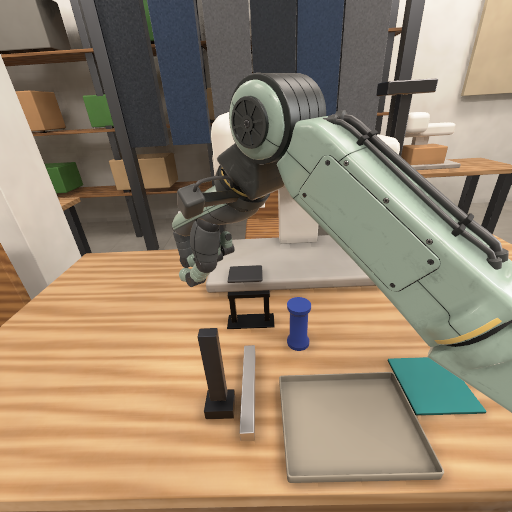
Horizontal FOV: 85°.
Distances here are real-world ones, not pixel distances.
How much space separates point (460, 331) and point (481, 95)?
432.2 cm

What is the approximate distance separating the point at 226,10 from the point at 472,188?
2806 mm

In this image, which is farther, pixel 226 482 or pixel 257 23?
pixel 257 23

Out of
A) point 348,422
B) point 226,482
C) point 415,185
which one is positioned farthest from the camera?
point 348,422

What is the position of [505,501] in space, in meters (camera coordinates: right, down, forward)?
(0.423, 0.416, 0.470)

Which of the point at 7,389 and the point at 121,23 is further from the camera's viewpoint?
the point at 121,23

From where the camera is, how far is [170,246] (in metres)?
3.088

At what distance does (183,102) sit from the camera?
233.2cm

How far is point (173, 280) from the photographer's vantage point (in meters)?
1.065

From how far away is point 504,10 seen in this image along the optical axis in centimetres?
274.3

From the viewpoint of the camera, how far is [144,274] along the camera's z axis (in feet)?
3.664

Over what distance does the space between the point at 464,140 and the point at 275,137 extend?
4.299m

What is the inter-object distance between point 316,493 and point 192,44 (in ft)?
8.873

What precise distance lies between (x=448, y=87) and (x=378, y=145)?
4045 millimetres

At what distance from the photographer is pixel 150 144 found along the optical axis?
97.98 inches

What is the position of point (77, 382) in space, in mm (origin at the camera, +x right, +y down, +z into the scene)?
(-436, 309, 678)

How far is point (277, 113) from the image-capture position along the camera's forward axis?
0.708ft

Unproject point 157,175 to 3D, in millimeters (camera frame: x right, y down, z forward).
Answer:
(-1066, -871, 3001)

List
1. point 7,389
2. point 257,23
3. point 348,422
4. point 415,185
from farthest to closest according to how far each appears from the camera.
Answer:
point 257,23 > point 7,389 > point 348,422 > point 415,185

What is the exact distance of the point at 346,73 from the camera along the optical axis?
7.321 ft

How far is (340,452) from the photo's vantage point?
1.672ft

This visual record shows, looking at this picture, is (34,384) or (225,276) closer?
(34,384)

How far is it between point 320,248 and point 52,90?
379.7 cm
